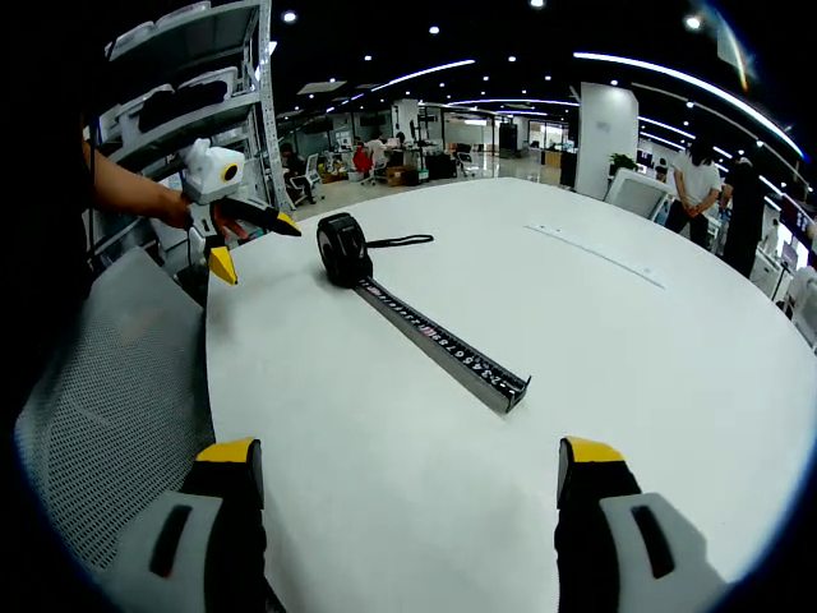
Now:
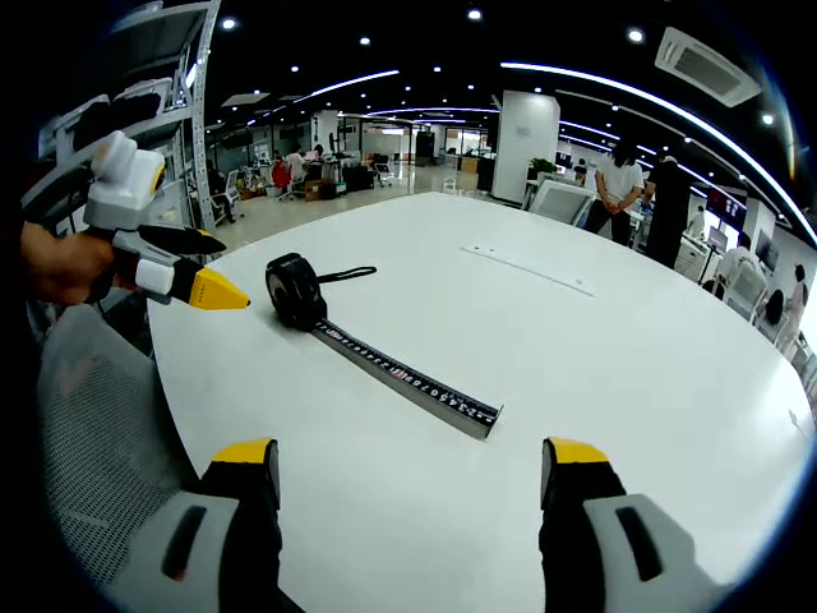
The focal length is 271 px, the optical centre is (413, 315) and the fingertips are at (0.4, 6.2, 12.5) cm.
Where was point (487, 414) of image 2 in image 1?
[513, 385]
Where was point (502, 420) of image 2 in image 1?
[530, 397]
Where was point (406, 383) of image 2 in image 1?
[433, 341]
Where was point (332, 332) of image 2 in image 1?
[373, 289]
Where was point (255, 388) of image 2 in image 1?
[287, 334]
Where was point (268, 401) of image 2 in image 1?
[299, 351]
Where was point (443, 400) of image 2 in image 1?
[467, 363]
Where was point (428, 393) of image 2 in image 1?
[452, 354]
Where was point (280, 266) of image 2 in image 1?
[328, 223]
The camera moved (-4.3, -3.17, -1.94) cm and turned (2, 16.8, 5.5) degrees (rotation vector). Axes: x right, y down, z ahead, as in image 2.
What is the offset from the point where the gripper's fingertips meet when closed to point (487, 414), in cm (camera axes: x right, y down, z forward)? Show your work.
In image 1: (513, 385)
Lens distortion: small
With the camera's turn undone = (513, 385) rotated by (-2, -16.8, -5.5) degrees = (436, 385)
Disparity in x = 436 - 487 = -51 px
Pixels from centre = 436 - 413 = 23 px
Depth = (focal length * move right - pixels from centre * move ahead) / disparity = (271 * (-4.3) - 23 * (-1.94)) / (-51) = (-1165.3 - (-44.62)) / (-51) = -1120.68 / (-51) = 22.0 cm
Right of the camera ~ 6.5 cm
Down from the camera ~ 8.7 cm
From the fingertips = (right, down, depth) - fingertips = (6.5, 8.7, 22.0) - (0.4, 6.2, 12.5) = (6.1, 2.5, 9.5) cm
Between the fingers? no
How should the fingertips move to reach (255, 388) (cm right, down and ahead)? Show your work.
In image 1: (287, 334)
Lens distortion: too large to triangulate
Depth by eye ~ 24.1 cm
Right of the camera ~ -16.4 cm
Down from the camera ~ 7.7 cm
From the fingertips = (right, down, depth) - fingertips = (-16.4, 7.7, 24.1) - (0.4, 6.2, 12.5) = (-16.8, 1.5, 11.6) cm
Between the fingers? no
